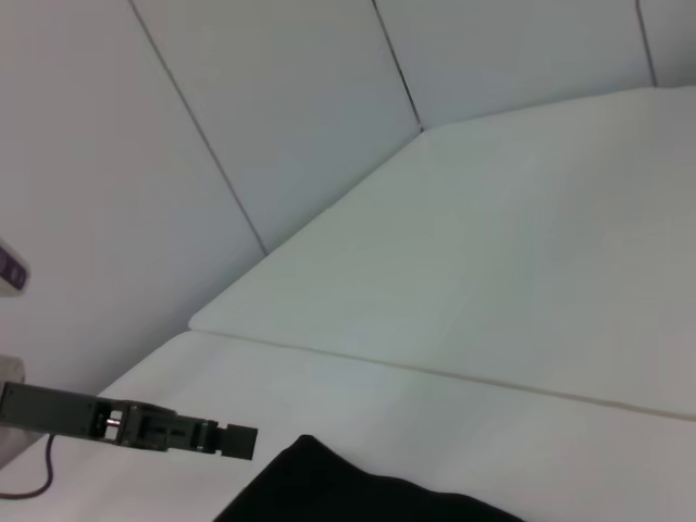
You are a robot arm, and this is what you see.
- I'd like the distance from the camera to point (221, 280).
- 94.3 centimetres
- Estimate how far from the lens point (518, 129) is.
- 98.0 centimetres
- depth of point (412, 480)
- 44.6 centimetres
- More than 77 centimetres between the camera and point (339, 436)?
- no
